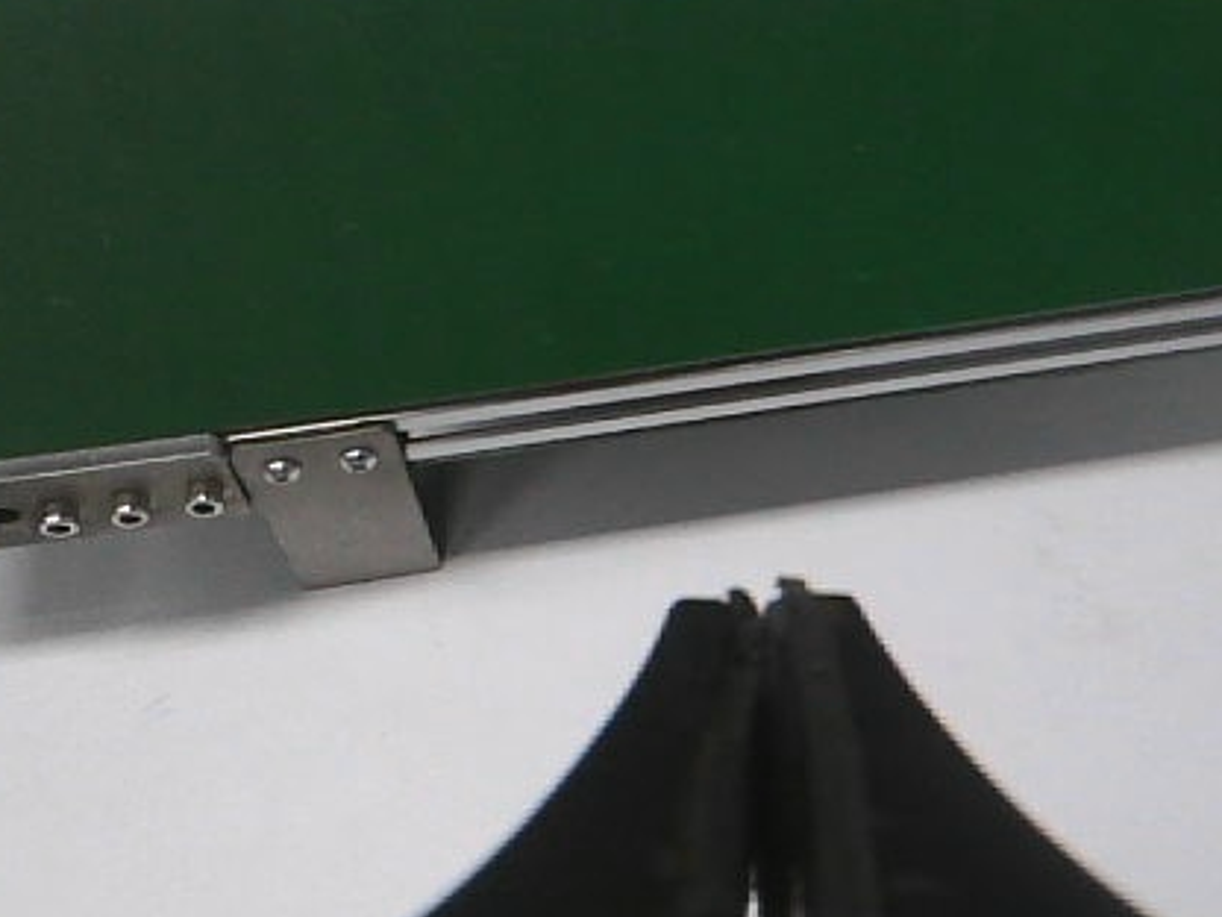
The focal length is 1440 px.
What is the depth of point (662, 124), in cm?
34.7
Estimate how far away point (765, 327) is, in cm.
31.5
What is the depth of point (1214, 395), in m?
0.393
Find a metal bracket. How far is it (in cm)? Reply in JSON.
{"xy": [330, 486], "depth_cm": 31.6}
